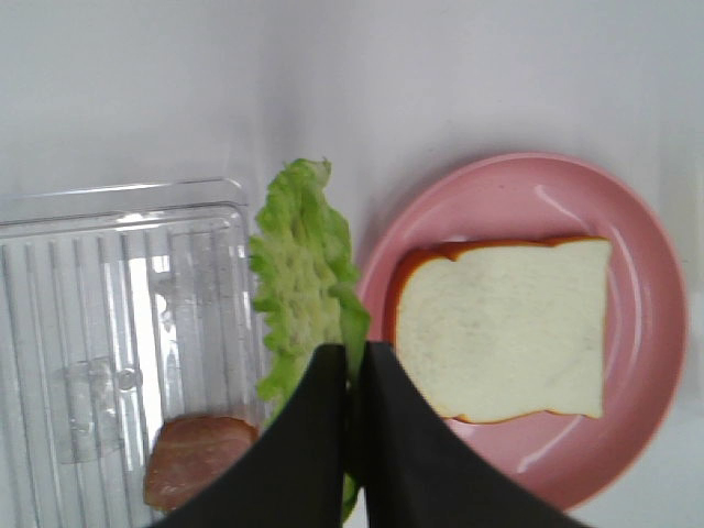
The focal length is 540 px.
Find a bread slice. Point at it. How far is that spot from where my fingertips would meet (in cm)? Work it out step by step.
Where the fingertips would meet: at (349, 382), depth ~ 12.1 cm
Bread slice: at (495, 323), depth ~ 30.3 cm
Forward = object depth - fingertip depth = 30.3 - 12.1 = 18.2 cm
Right of the fingertips ~ 8.1 cm
Down from the fingertips ~ 1.5 cm
Total distance = sqrt(forward**2 + right**2 + down**2) = sqrt(18.2**2 + 8.1**2 + 1.5**2) = 20.0 cm
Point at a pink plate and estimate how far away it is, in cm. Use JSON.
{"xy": [531, 197], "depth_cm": 32.3}
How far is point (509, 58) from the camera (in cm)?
32.2
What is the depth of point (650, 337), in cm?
33.7
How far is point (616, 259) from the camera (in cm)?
33.5
